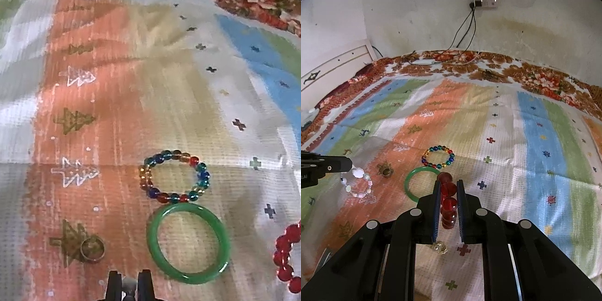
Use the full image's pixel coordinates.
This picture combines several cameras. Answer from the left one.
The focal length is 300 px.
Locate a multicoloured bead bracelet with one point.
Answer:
[175,175]

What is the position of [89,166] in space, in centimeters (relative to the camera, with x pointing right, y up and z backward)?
(-5.5, -1.4, -26.6)

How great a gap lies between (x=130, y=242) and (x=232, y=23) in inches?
20.79

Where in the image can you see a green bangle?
(187,245)

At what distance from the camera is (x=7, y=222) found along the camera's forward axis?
208 millimetres

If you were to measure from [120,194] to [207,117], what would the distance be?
0.152 metres

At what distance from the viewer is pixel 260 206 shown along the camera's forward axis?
283 millimetres

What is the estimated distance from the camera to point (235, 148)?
324 millimetres

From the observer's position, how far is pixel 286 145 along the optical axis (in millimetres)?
354

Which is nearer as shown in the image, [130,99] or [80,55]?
[130,99]

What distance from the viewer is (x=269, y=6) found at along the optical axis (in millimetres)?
731

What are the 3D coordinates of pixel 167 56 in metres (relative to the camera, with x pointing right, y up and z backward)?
(0.025, 0.137, -0.418)

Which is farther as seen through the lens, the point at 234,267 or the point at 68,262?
the point at 234,267

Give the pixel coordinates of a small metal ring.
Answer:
(91, 251)

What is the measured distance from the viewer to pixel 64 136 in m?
0.281

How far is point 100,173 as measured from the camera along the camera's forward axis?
0.264 meters

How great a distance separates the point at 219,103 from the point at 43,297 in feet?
0.979

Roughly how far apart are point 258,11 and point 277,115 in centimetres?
43.9

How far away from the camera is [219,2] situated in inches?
25.21

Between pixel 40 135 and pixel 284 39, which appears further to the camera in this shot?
pixel 284 39
